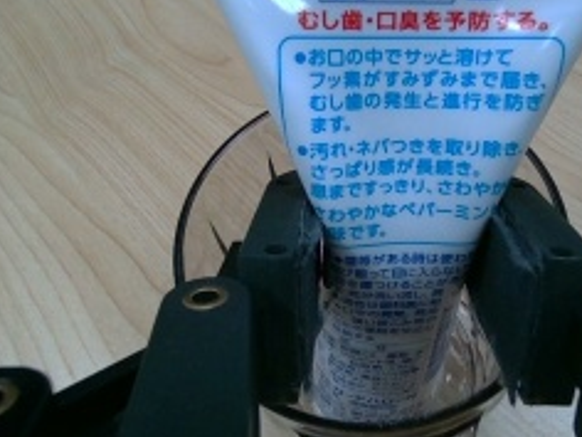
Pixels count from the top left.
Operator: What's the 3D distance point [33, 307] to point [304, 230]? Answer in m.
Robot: 0.179 meters
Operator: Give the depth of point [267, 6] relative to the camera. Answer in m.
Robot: 0.074 meters
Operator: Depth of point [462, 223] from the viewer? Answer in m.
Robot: 0.085 meters
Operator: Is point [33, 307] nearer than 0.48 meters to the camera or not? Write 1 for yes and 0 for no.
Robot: 1
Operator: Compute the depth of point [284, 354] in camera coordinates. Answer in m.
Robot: 0.080 meters
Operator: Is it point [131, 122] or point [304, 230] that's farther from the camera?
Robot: point [131, 122]
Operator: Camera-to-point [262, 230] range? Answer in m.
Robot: 0.084 meters
